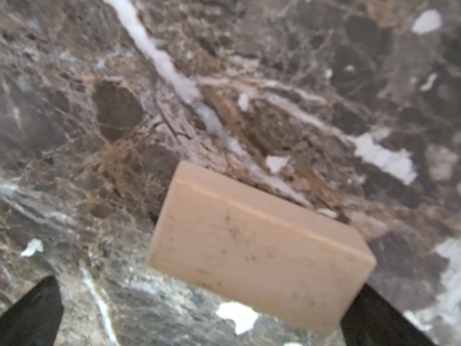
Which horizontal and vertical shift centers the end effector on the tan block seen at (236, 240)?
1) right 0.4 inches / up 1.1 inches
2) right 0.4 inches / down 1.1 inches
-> 1)
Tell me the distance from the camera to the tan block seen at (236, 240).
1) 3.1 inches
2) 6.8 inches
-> 1)
